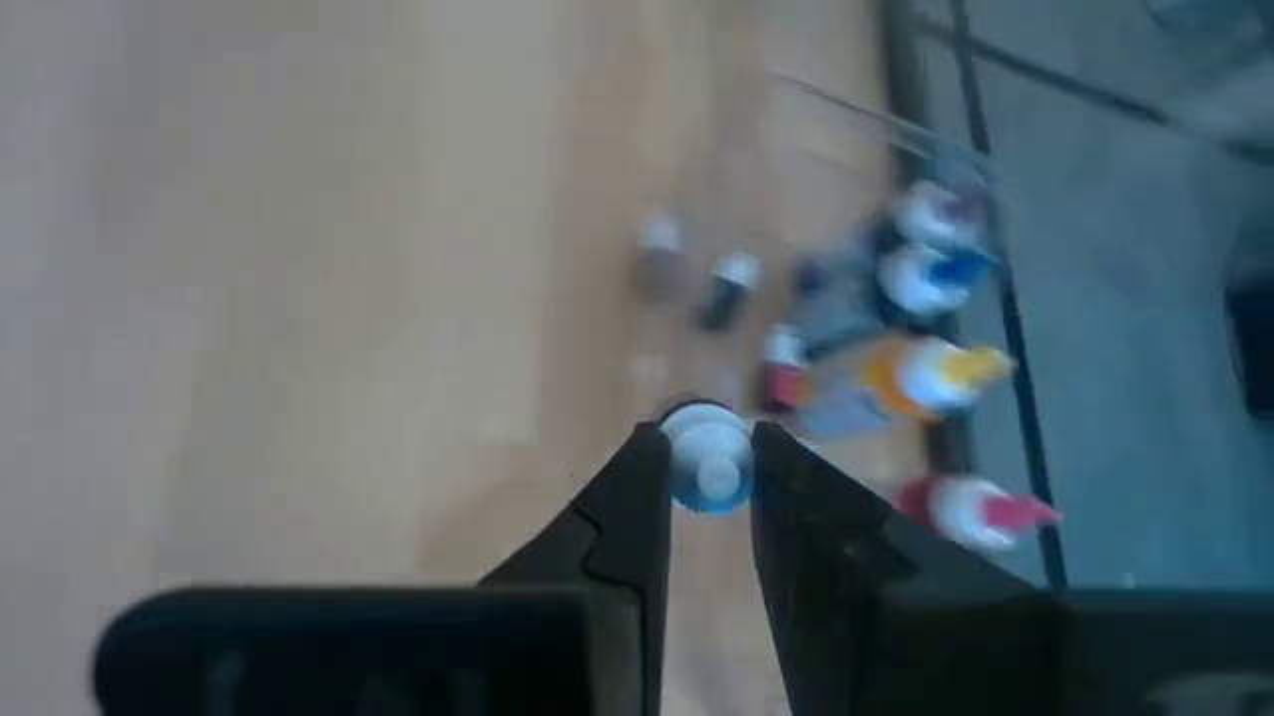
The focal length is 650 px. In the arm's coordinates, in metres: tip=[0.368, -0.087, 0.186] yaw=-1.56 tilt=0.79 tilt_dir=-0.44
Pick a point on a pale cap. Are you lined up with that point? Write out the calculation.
Pale cap: at (703, 470)
Where the gripper would land if lowered vertically: (698, 471)
Error right in the picture ≈ -0.002 m
Error up in the picture ≈ -0.002 m
Picture right, in the arm's axes = (cos(yaw), sin(yaw)) = (cos(-1.56), sin(-1.56)) = (0.011, -1.000)
Picture up, in the arm's axes = (-sin(yaw), cos(yaw)) = (1.000, 0.011)
Move = error right × picture right + error up × picture up = -0.002 × (0.011, -1.000) + (-0.002) × (1.000, 0.011) = (-0.002, 0.002) m
Goal = tip + move = (0.368, -0.087) + (-0.002, 0.002) = (0.366, -0.085) m
Length of the move = √((-0.002)² + 0.002²) = 0.003 m
Lined up (within 0.02 m)? 0.003 < 0.02, so yes
